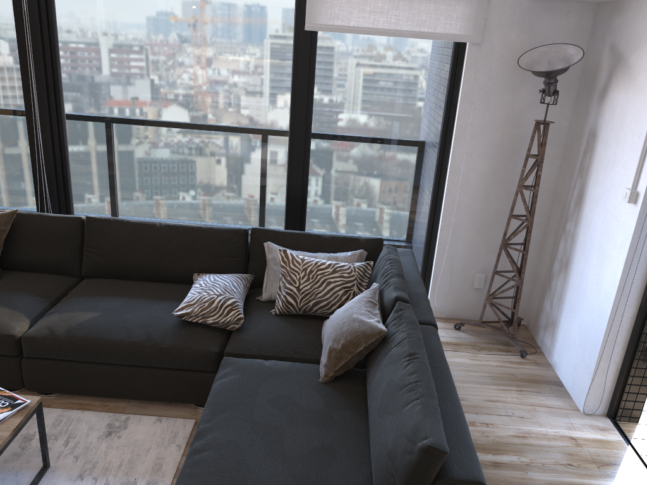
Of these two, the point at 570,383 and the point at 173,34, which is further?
the point at 173,34

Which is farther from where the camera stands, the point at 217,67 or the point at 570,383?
the point at 217,67

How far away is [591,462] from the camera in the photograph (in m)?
2.62

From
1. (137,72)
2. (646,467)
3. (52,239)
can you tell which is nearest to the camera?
(646,467)

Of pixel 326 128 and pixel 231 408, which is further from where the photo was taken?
pixel 326 128

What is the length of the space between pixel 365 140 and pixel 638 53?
1.54 metres

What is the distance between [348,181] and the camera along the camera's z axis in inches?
144

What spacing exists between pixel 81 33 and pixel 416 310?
2594 millimetres

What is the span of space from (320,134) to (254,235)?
821 millimetres

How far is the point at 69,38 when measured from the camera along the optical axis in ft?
11.2

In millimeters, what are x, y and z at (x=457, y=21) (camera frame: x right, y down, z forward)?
(766, -1319, 3211)

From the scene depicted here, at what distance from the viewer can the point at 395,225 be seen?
12.3 feet

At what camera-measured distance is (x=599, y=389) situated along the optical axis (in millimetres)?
2918

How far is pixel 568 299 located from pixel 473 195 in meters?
0.86

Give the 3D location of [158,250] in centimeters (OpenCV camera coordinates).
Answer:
(-95, 0, 322)

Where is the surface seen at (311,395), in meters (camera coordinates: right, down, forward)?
(-0.05, 0.60, 2.32)

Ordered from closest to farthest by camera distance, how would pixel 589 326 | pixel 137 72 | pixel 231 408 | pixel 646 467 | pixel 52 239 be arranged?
pixel 231 408, pixel 646 467, pixel 589 326, pixel 52 239, pixel 137 72

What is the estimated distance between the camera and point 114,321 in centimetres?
277

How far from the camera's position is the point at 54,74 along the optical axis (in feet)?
11.4

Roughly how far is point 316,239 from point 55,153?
183cm

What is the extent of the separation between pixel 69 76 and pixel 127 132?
47cm

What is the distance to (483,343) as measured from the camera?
3601mm

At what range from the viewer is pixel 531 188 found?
3.55 m
